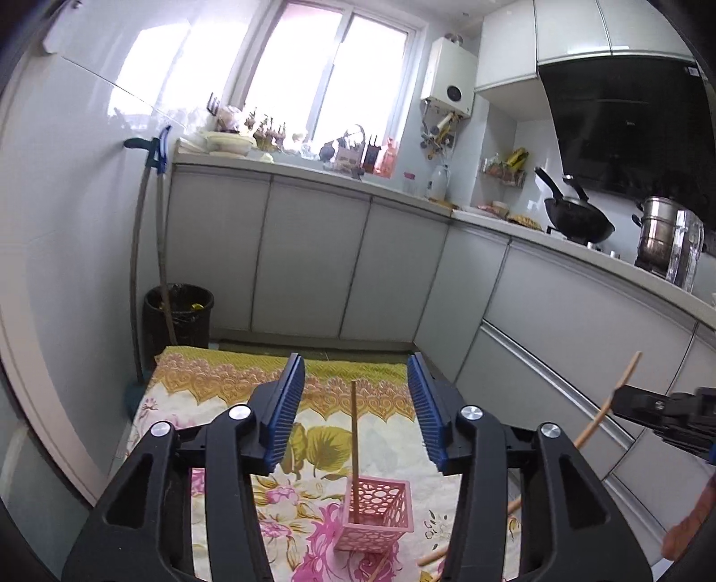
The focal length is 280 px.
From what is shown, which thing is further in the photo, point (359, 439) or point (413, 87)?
point (413, 87)

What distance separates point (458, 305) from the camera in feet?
3.648

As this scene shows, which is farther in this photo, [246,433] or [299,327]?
[299,327]

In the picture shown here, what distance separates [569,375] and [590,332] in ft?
0.446

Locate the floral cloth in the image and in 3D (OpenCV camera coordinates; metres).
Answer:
(224, 394), at (-0.249, 0.188, 0.446)

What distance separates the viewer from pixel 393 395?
1.922 feet

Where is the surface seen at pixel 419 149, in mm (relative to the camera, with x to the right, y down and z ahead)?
(391, -909, 1558)

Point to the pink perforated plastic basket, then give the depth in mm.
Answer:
(376, 515), 294 mm

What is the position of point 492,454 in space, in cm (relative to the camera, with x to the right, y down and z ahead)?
(3.6, 4.4, 5.9)

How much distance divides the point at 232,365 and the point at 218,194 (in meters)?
0.671

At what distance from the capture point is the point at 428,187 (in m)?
1.605

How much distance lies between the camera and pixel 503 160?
140.2cm

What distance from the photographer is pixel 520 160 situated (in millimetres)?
1319

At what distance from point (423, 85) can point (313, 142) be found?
2.720 ft

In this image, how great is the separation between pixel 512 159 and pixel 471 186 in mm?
329

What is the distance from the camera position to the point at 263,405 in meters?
0.084

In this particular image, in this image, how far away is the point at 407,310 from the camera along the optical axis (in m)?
1.319

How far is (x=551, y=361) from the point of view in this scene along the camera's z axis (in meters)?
0.656

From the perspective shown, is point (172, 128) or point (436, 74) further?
point (436, 74)
